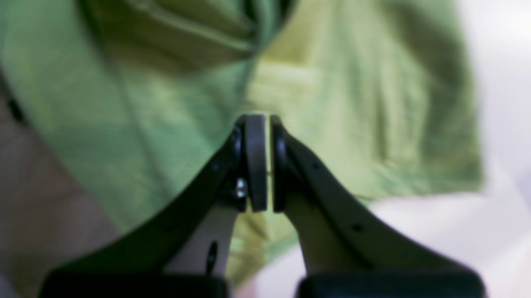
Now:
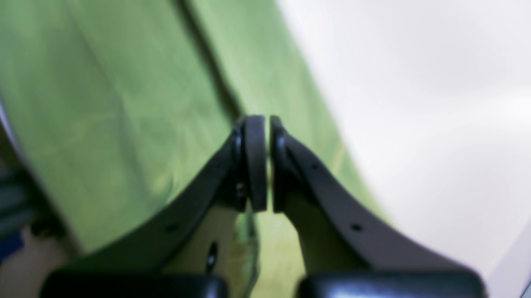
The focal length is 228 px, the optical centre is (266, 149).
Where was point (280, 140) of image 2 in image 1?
on the gripper
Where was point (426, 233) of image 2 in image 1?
[491, 87]
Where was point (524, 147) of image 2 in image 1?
out of view
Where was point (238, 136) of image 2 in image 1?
on the gripper
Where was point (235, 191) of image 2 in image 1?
on the gripper
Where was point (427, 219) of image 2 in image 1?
[498, 68]
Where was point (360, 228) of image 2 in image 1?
on the gripper
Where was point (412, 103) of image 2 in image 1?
out of view
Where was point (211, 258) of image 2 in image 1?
on the gripper
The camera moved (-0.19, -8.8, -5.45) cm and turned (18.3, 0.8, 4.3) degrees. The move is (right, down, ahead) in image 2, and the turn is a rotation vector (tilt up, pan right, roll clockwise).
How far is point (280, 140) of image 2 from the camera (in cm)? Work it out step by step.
Match in image 1: it moves with the camera, so can't triangulate
Depth ≈ 9.2 cm
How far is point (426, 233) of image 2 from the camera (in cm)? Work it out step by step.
Match in image 1: (491, 87)
Lens distortion: small
Corrected for the turn = (491, 87) rotated by (-18.3, -0.8, -4.3) degrees = (473, 146)
Shift in y = 146 - 233 = -87 px
Pixels from centre = 146 - 149 = -3 px
Depth = (focal length × move down - pixels from centre × move ahead) / shift = (228 × (-8.8) - (-3) × (-5.45)) / (-87) = (-2006.4 - 16.35) / (-87) = -2022.75 / (-87) = 23.2 cm
